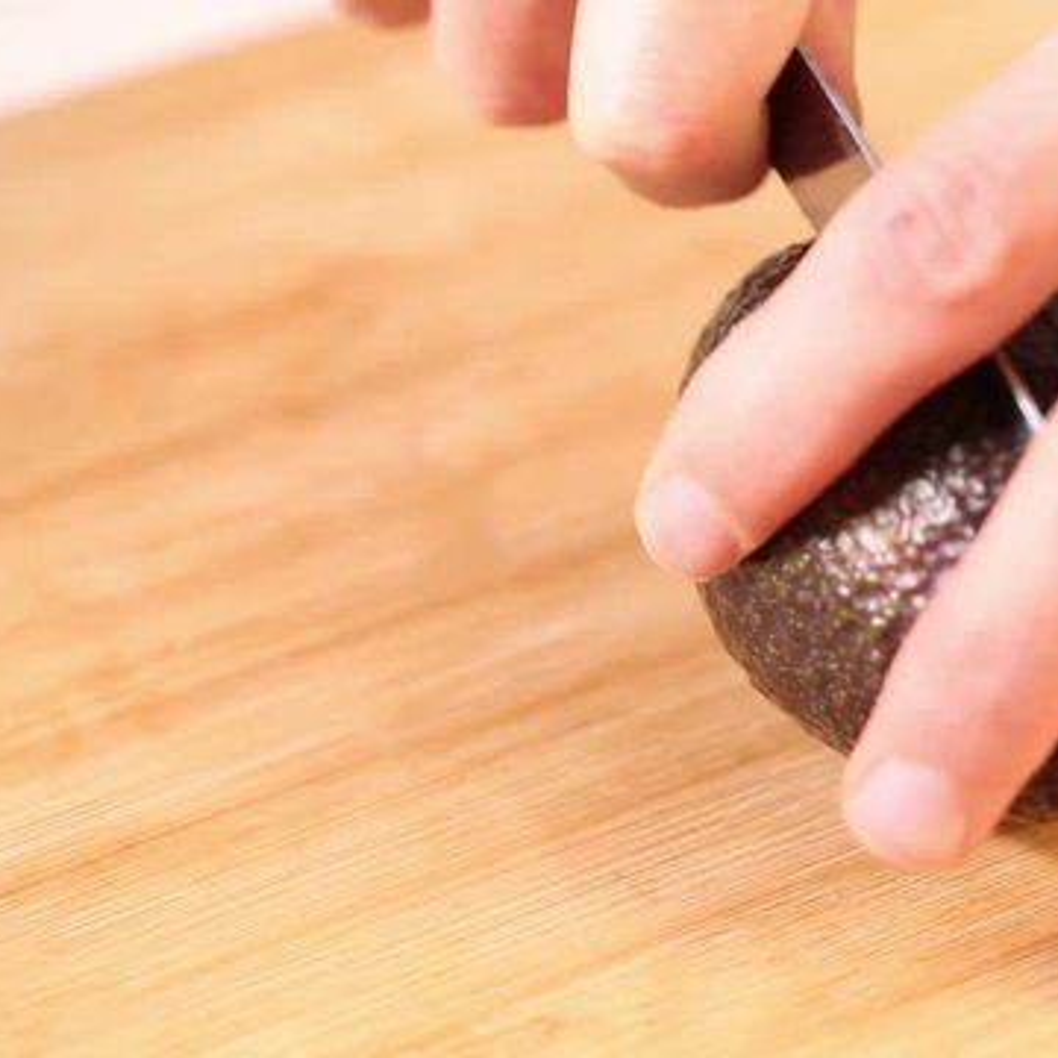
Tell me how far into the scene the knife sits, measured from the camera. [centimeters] 45
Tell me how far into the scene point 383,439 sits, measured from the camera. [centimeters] 56
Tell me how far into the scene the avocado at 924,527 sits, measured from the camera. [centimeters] 44
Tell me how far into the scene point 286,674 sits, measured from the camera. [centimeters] 51
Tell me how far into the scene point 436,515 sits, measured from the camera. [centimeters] 54
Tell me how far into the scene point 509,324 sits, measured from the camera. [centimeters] 59
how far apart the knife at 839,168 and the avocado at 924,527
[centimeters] 5
